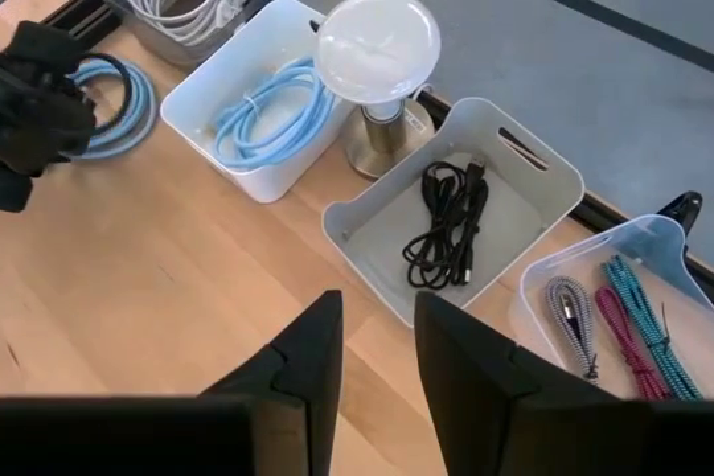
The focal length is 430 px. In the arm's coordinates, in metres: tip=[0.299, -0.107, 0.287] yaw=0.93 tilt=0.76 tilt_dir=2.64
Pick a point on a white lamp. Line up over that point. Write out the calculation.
White lamp: at (377, 53)
Where the gripper would land: (399, 383)
Gap right in the picture ≈ -0.002 m
Gap up in the picture ≈ 0.219 m
Picture right, in the arm's axes = (cos(yaw), sin(yaw)) = (cos(0.93), sin(0.93)) = (0.598, 0.802)
Picture up, in the arm's axes = (-sin(yaw), cos(yaw)) = (-0.802, 0.598)
Move = gap right · picture right + gap up · picture up = -0.002 · (0.598, 0.802) + 0.219 · (-0.802, 0.598) = (-0.177, 0.129) m
New position = tip + move = (0.299, -0.107) + (-0.177, 0.129) = (0.122, 0.022) m
Distance to move = √((-0.177)² + 0.129²) = 0.219 m
Already lined up (within 0.02 m)? 0.219 ≥ 0.02, so no
